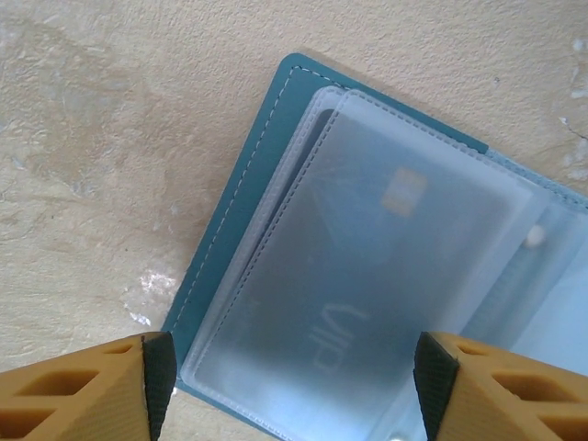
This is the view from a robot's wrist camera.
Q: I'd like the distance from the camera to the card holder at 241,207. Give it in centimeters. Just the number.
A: 10.2
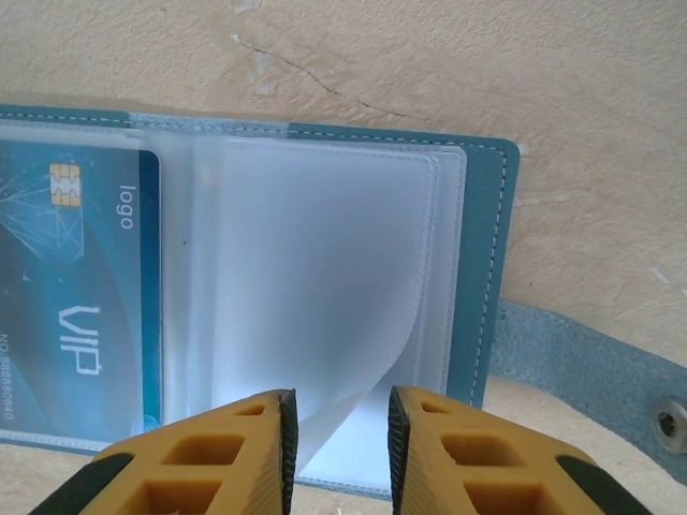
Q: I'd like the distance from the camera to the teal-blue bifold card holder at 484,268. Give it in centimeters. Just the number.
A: 11.0
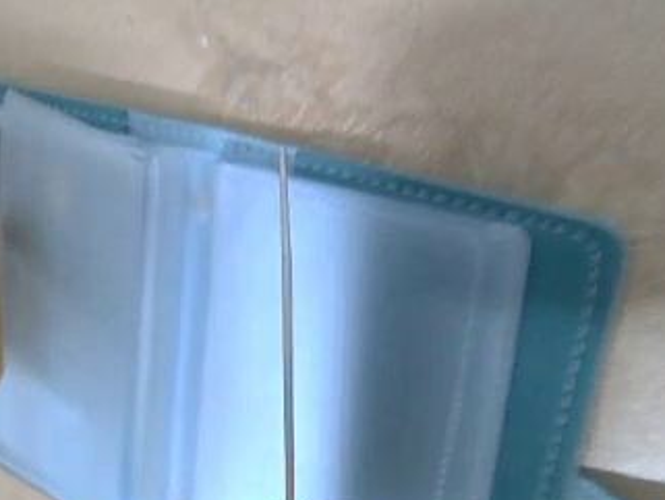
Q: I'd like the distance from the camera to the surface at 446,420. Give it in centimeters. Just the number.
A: 13.8
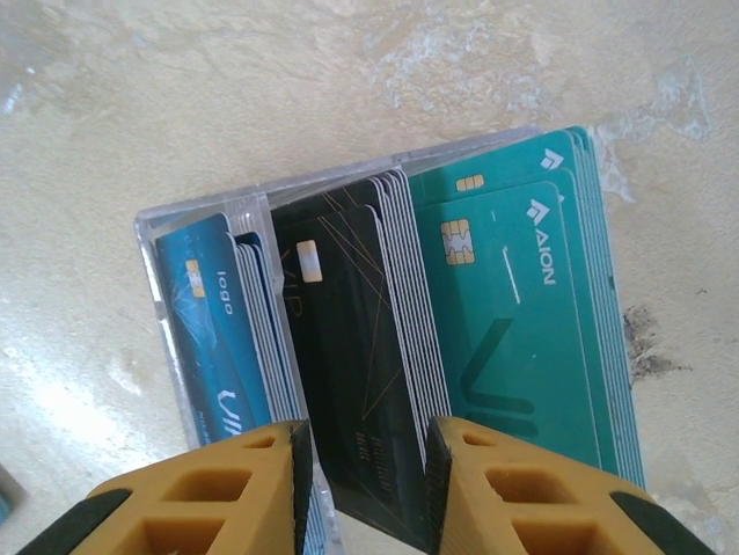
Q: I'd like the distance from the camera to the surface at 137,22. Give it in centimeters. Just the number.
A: 15.3
